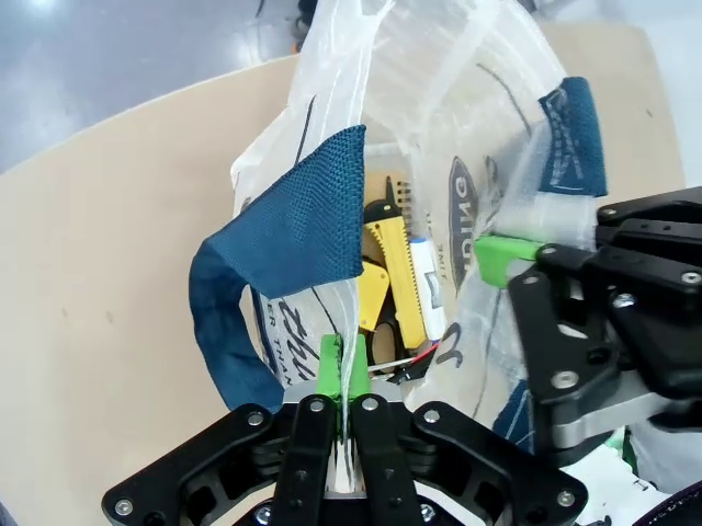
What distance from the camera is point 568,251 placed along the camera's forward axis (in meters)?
0.12

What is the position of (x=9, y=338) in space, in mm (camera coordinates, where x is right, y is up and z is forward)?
(-405, -83, 341)

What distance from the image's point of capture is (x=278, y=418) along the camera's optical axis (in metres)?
0.11

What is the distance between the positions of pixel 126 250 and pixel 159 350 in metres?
0.11

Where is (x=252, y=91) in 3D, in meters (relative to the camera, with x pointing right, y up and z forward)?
(-0.096, 0.173, 0.356)

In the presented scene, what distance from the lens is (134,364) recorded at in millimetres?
373

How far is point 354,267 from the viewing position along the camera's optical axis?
0.11 meters

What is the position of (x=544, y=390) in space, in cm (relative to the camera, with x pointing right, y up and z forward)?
(4.0, -2.5, 7.3)

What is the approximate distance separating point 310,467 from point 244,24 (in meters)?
1.44

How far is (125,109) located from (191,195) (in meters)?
1.09

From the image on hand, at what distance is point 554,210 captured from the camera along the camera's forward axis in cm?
13.3

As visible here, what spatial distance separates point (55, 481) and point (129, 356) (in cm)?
25.3

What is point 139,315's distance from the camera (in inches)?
14.48

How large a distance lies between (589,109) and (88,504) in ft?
2.09

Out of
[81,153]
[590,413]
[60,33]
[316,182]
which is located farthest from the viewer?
[60,33]

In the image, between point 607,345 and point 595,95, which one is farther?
point 595,95

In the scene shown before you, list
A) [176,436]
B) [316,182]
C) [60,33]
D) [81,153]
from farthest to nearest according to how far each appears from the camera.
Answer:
[60,33]
[176,436]
[81,153]
[316,182]

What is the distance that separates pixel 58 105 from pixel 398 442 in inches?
62.05

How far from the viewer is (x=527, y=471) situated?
0.266 ft

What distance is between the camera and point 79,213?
1.120 feet

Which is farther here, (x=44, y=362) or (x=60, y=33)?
(x=60, y=33)

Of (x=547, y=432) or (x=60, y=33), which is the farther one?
(x=60, y=33)

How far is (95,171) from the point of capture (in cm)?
33.9
